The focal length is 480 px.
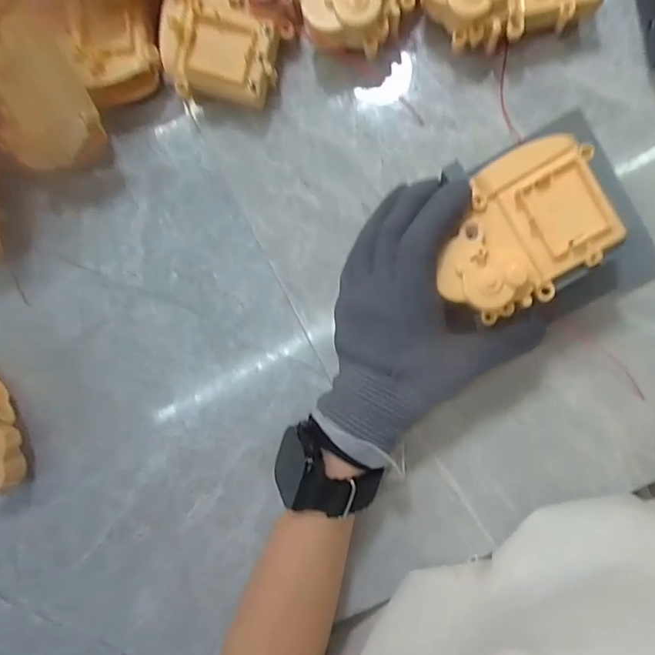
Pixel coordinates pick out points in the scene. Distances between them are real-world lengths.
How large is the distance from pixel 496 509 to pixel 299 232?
229mm

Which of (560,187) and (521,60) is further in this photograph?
(521,60)

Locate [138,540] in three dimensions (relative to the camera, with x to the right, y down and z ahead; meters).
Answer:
(-0.138, 0.157, 0.352)

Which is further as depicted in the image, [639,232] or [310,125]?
[310,125]

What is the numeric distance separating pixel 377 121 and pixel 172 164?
0.481ft

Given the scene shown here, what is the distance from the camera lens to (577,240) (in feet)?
0.802

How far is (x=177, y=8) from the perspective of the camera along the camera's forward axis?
0.314 meters

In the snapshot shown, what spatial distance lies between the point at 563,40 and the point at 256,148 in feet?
0.677

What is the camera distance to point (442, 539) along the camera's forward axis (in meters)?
0.315

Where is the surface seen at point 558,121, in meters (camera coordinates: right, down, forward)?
(0.142, -0.126, 0.296)

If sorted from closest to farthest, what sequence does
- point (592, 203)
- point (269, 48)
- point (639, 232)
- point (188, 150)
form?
point (592, 203)
point (639, 232)
point (269, 48)
point (188, 150)

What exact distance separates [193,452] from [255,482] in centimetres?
5.1

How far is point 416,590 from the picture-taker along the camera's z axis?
0.958 feet

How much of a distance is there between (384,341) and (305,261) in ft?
0.309

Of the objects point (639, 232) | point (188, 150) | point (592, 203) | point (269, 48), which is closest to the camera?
point (592, 203)

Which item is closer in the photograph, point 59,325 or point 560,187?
point 560,187

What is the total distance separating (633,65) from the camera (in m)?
0.296

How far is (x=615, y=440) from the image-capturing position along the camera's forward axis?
0.293 metres

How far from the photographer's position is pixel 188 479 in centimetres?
34.7

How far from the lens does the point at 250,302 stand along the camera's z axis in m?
0.342

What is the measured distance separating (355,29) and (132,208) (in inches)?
7.50

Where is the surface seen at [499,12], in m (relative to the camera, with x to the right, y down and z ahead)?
(0.098, -0.178, 0.280)

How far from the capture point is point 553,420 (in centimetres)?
30.1
